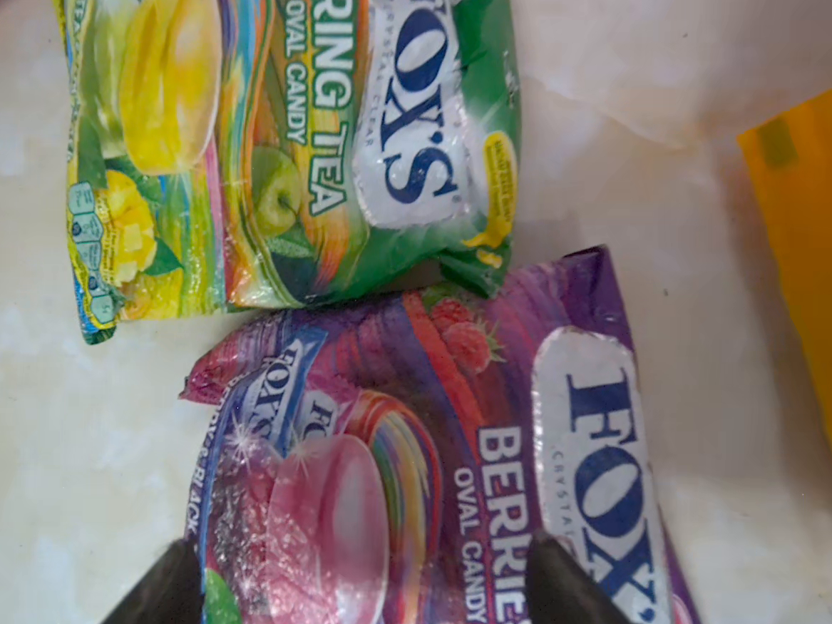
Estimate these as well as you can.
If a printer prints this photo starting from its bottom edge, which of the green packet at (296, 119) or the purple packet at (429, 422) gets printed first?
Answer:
the purple packet
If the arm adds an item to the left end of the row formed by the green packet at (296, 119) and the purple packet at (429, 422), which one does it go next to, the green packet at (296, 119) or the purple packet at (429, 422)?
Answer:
the green packet
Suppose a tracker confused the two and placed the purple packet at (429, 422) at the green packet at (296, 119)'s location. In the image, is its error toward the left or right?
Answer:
left
